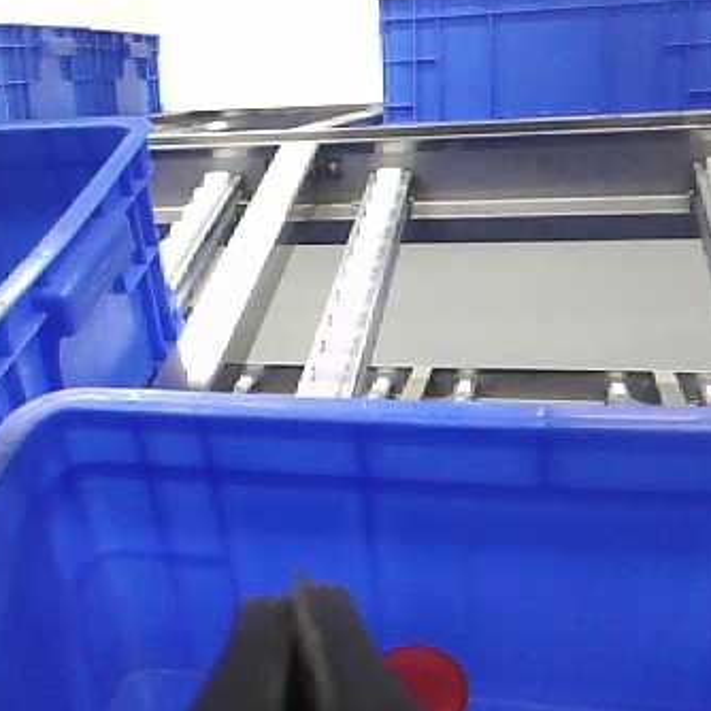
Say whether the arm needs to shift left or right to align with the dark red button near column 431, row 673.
right

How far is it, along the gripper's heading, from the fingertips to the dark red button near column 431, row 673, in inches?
9.5 in

